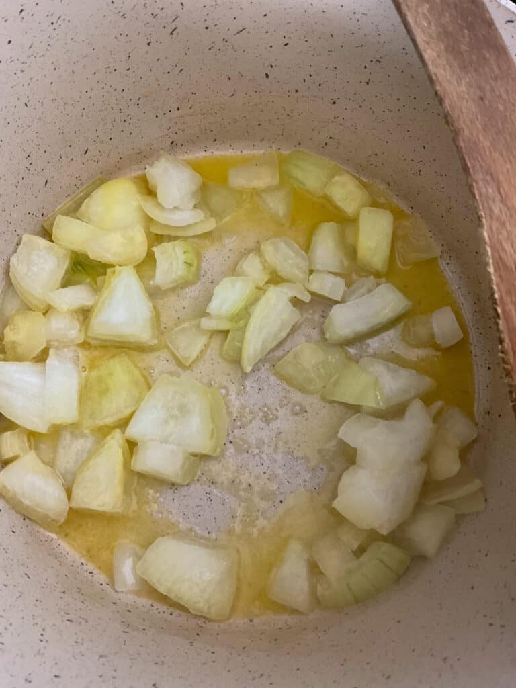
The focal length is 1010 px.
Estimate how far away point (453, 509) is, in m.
0.320
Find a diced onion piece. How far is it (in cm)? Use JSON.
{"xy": [193, 574], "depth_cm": 31.7}
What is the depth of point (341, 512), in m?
0.320
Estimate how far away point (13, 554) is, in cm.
31.7
